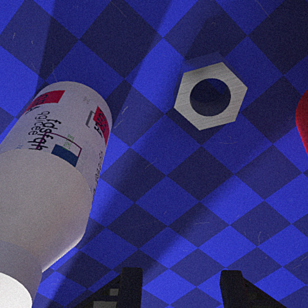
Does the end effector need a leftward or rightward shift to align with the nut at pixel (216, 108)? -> right
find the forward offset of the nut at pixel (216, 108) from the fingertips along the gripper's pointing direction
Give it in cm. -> 11.5 centimetres
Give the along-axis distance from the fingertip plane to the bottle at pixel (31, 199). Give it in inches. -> 0.7 inches
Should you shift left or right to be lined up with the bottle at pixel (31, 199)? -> left
